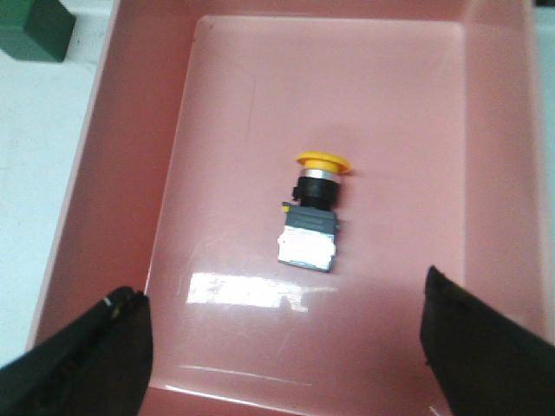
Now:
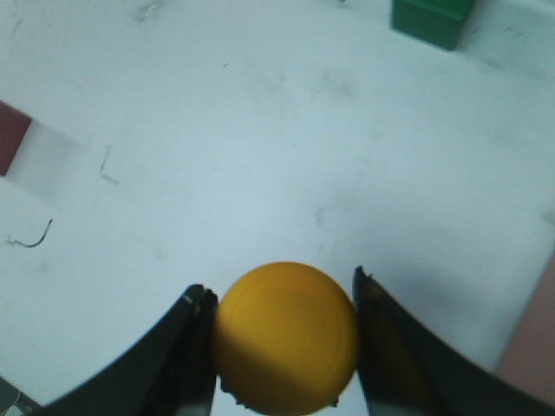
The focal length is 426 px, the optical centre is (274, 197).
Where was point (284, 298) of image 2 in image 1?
out of view
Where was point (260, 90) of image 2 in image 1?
out of view
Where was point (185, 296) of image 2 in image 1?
on the gripper
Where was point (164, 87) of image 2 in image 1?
out of view
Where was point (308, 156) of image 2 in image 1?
out of view
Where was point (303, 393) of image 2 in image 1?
out of view
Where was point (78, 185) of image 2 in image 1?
out of view
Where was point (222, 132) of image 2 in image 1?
out of view
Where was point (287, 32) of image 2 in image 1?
out of view
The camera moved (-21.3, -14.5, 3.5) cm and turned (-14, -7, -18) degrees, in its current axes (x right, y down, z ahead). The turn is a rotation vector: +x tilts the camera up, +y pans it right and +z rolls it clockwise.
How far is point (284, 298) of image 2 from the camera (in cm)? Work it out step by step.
In image 1: out of view, so can't triangulate
Depth ≈ 9.9 cm
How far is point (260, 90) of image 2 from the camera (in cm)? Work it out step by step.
In image 1: out of view, so can't triangulate
Depth ≈ 34.0 cm
